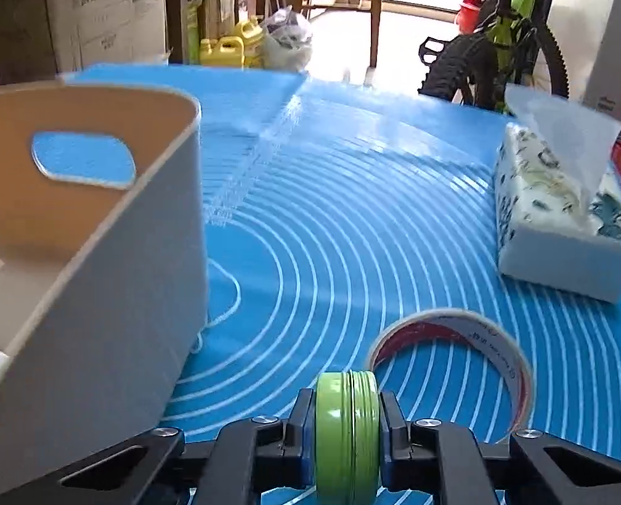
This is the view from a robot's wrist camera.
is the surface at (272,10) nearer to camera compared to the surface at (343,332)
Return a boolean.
False

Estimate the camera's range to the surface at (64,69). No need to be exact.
The camera is separated from the surface at (64,69) by 83 centimetres.

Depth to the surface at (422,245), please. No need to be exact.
The camera sees the surface at (422,245) at a depth of 30 centimetres.

